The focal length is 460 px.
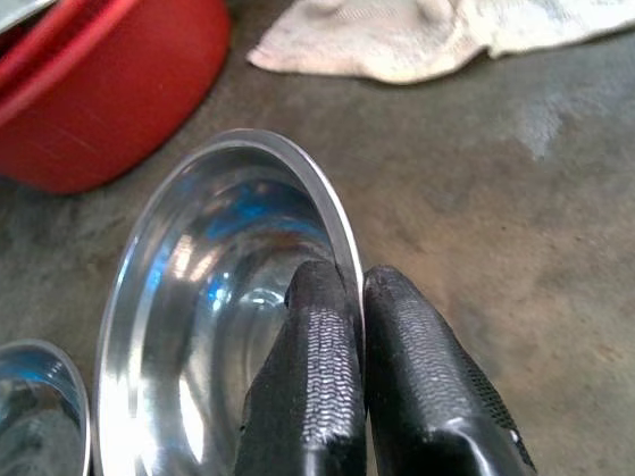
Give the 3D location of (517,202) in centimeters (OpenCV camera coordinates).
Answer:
(7.9, -1.4, 18.4)

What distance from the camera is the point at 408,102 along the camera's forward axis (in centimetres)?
24.4

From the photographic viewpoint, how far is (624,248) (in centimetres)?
15.7

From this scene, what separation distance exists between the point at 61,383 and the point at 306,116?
0.192 metres

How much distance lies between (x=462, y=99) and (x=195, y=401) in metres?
0.183

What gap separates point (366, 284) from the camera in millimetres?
89

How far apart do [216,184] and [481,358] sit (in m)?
0.109

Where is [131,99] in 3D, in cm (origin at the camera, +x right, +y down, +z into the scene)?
(-11.9, -8.8, 29.2)

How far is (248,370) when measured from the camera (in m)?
0.169

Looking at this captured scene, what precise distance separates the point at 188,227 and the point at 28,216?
0.958 ft

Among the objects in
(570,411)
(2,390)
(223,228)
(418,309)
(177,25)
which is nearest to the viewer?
(418,309)

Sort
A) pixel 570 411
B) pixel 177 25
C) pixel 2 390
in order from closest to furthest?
pixel 570 411
pixel 2 390
pixel 177 25

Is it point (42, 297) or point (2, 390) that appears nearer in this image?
point (2, 390)

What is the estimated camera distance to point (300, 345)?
0.066 m

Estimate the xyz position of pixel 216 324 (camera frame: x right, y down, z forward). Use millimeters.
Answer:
(-39, 34, 179)

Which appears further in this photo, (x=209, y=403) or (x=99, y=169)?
(x=99, y=169)

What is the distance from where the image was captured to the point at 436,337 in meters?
0.069

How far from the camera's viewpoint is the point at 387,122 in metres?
0.244

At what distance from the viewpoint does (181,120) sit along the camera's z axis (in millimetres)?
333

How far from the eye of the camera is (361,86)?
270 mm

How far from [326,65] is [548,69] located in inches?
5.27

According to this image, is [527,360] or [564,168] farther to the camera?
[564,168]

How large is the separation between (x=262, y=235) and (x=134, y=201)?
7.48 inches
